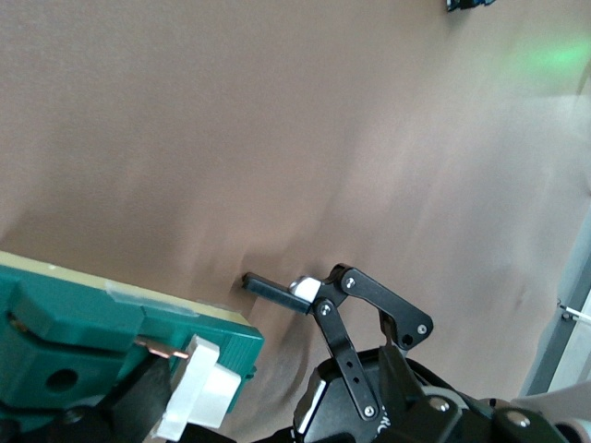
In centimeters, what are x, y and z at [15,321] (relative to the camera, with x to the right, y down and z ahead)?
(-9.1, 3.2, 11.4)

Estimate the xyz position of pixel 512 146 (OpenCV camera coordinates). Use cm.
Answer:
(21.1, -7.6, 35.0)

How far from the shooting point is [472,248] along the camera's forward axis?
353 millimetres

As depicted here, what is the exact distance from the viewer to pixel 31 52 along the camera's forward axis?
0.125 meters

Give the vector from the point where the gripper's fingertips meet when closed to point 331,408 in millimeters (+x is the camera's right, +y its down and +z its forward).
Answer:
(28, 36, 20)

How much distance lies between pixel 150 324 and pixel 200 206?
0.060 metres

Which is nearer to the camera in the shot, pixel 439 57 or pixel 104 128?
pixel 104 128

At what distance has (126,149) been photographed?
0.494ft

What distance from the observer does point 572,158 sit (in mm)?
453

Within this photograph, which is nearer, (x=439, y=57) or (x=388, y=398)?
(x=388, y=398)

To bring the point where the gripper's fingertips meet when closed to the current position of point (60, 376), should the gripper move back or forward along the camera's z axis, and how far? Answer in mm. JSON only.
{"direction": "back", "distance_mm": 48}

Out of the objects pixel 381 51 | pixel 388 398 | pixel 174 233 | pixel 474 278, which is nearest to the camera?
pixel 388 398

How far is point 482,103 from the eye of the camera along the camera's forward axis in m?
0.300

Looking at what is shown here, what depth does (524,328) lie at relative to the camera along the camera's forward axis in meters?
0.504

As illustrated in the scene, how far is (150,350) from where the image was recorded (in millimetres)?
138

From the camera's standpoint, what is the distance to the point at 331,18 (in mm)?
194

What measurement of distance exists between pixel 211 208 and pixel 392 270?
0.539 feet

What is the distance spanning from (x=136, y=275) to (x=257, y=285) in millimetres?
58

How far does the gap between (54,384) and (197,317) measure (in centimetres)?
6.1

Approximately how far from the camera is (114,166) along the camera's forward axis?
0.149m

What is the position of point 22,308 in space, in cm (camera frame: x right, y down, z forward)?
(-8.9, 2.8, 11.4)

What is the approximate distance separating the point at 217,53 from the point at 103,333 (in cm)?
12.6

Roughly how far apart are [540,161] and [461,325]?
0.204 m

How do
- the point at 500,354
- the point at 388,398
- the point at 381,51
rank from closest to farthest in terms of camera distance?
the point at 388,398, the point at 381,51, the point at 500,354

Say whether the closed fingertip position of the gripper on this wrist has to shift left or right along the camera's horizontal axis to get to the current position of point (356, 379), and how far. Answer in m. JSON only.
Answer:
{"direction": "right", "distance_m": 0.042}

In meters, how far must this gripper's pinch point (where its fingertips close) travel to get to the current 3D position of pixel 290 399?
0.109
